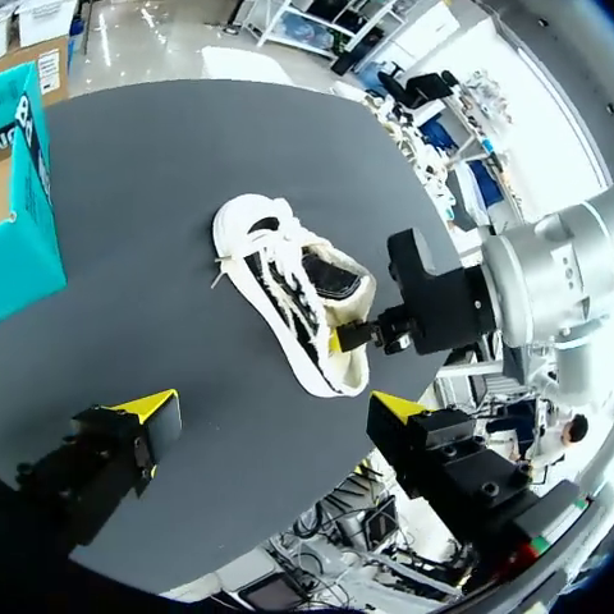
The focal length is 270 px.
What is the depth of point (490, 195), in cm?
286.3
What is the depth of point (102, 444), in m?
0.06
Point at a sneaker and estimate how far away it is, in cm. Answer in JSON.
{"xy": [305, 287], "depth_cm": 23.4}
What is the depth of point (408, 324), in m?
0.21
